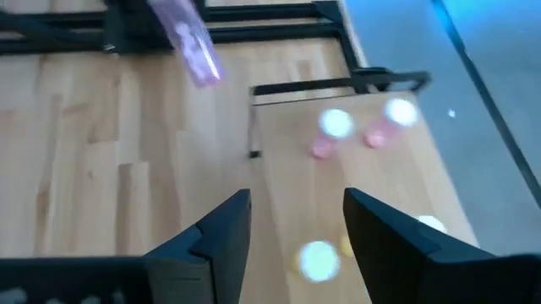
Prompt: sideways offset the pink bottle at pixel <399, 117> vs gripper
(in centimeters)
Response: Approximately 10.0 cm right.

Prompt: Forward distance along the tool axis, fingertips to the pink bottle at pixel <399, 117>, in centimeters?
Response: 14.5 cm from the fingertips.

